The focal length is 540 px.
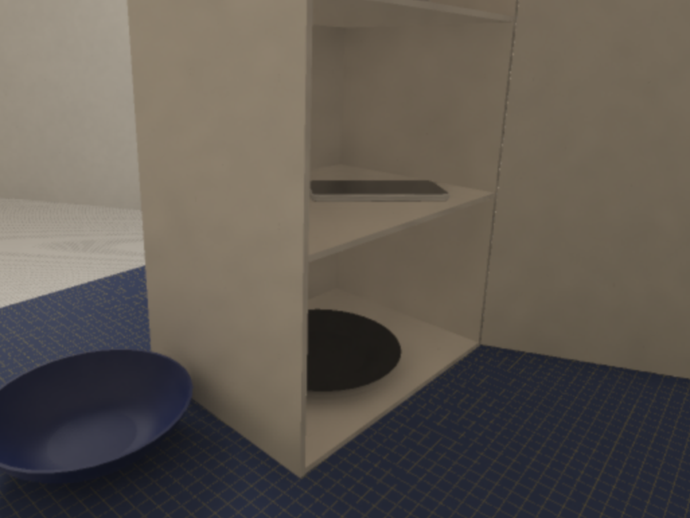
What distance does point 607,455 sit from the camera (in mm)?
534

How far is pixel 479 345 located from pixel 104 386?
17.61 inches

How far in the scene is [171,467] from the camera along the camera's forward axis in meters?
0.489

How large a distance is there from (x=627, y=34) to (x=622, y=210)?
0.617ft

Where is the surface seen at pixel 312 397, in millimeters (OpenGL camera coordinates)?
(-35, -144, -586)

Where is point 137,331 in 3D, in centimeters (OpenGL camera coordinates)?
(-27.3, -9.4, -71.3)

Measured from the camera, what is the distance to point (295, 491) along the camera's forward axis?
471 millimetres

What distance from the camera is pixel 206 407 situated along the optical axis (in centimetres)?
56.8

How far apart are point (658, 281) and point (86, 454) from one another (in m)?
0.618

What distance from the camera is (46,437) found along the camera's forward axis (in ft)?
1.672

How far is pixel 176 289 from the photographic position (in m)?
0.554

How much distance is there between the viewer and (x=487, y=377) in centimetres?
64.9

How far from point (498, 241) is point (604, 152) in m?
0.152

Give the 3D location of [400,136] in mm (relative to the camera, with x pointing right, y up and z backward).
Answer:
(72, 162, -711)

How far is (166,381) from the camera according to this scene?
562 mm

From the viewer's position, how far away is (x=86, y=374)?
56.9 cm
